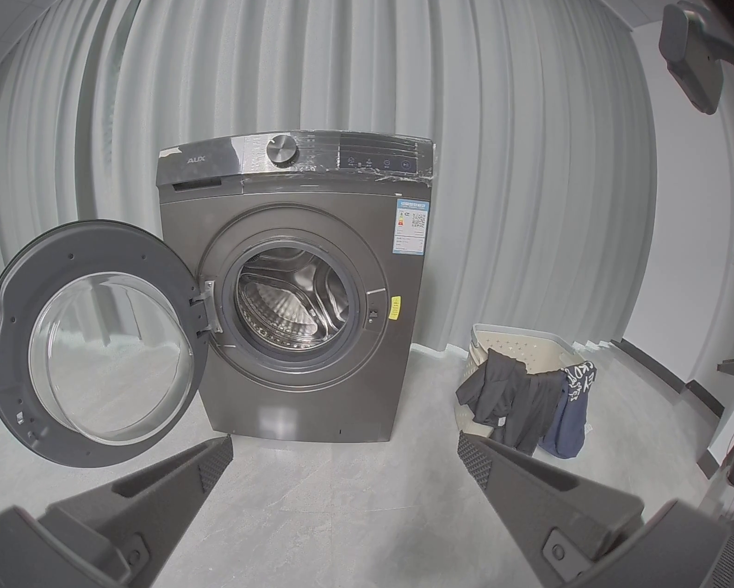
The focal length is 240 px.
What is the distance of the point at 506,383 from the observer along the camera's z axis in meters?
0.569

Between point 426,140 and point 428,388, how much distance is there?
36.25 inches

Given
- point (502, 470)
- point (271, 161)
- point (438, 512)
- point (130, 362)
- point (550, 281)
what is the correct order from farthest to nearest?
point (550, 281) > point (130, 362) > point (438, 512) > point (271, 161) > point (502, 470)

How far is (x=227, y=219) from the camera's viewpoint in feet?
1.443

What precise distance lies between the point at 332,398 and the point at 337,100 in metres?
1.099

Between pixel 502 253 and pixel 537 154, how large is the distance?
54.8 cm

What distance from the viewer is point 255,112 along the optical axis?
842mm

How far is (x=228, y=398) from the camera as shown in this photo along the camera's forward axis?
57.8 centimetres

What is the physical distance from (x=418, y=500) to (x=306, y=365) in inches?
19.12

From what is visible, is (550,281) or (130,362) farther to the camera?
(550,281)

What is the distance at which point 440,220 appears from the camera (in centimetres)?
111.5

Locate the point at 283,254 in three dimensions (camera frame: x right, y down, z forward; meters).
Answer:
(-0.197, -0.097, 0.552)

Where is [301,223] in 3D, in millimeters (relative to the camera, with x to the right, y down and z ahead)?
(-129, -144, 469)

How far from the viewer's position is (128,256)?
0.950ft

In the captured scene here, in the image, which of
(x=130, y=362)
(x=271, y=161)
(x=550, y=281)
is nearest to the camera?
(x=271, y=161)

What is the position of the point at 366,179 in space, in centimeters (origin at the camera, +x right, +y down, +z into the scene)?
(0.3, -22.1, 44.5)

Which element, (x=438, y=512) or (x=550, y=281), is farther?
(x=550, y=281)

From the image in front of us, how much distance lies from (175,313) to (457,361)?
1.246 meters

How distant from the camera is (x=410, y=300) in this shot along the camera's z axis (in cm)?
53.9

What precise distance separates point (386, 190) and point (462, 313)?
0.987 metres

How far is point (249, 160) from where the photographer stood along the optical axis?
40.5 centimetres

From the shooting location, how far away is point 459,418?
2.567ft

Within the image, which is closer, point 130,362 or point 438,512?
point 438,512
